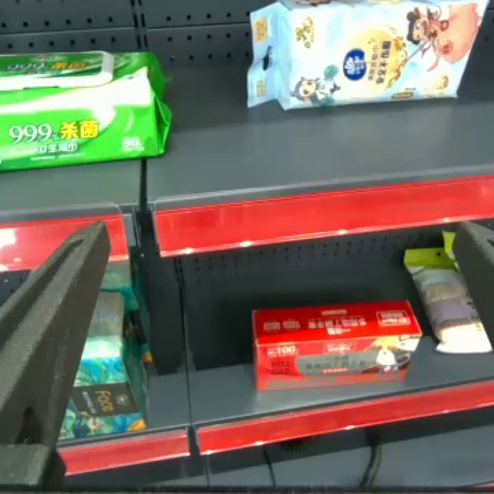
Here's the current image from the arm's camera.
**Question:** Which has the larger distance to the camera, the green wipes pack at pixel x=45, y=110 or the red box at pixel x=336, y=343? Tell me briefly.
**Answer:** The red box.

**Question:** I'd like the real length of the red box at pixel x=336, y=343, please. Report lengths in inches. Tell me briefly.
**Answer:** Maybe 9.3 inches.

**Question:** How far off is the cartoon-printed tissue pack at pixel x=361, y=52 from whoever took this picture? Report lengths in inches. Tell me briefly.
**Answer:** Depth: 18.2 inches.

